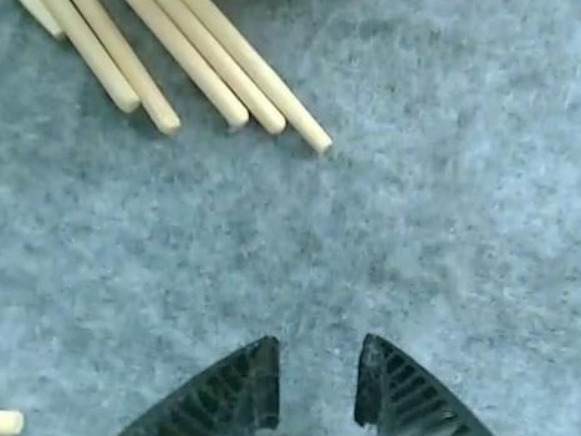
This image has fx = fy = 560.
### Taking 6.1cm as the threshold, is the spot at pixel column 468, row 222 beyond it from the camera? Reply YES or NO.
YES

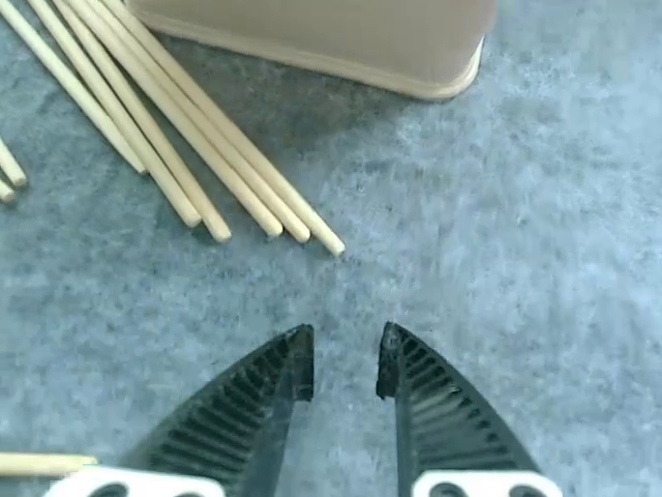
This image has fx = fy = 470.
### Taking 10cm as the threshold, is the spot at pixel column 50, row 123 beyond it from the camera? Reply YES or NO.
YES

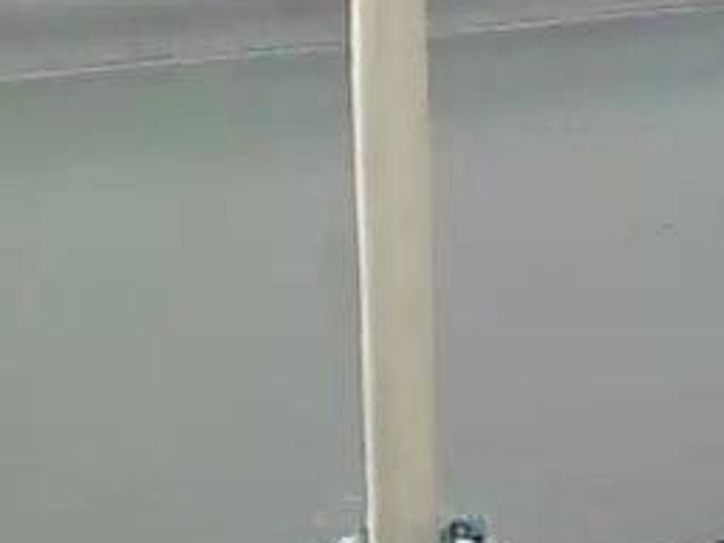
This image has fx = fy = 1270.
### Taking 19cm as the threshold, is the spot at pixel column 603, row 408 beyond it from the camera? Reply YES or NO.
YES

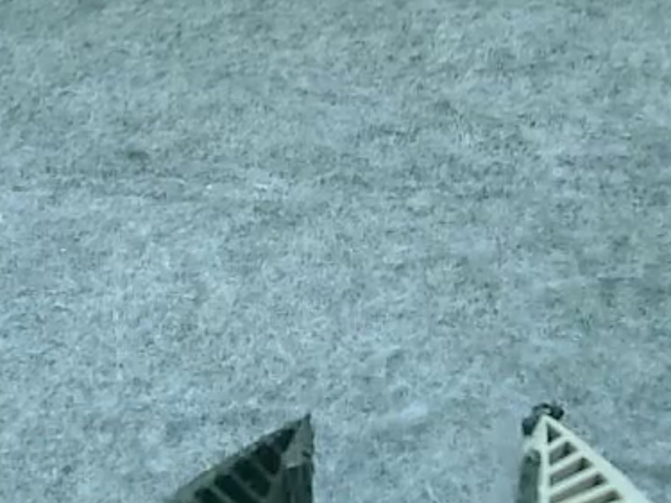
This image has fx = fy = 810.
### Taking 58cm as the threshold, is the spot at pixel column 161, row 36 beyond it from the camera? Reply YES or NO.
NO

